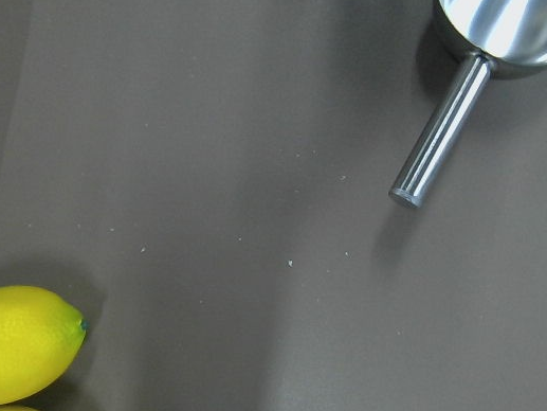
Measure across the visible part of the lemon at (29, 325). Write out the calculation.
Real size ≈ 6.2 cm
Endpoints: (29, 286), (29, 394)
Size in the image = 394 - 286 = 108 px
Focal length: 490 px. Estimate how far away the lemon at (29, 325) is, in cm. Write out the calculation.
Depth = focal length · real size / size in the image = 490 · 6.2 / 108 = 28.1 cm
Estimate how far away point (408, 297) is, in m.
0.319
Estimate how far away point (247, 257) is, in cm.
32.2
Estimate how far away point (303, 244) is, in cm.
32.2
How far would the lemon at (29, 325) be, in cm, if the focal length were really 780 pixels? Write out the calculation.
Depth = focal length · real size / size in the image = 780 · 6.2 / 108 = 44.8 cm
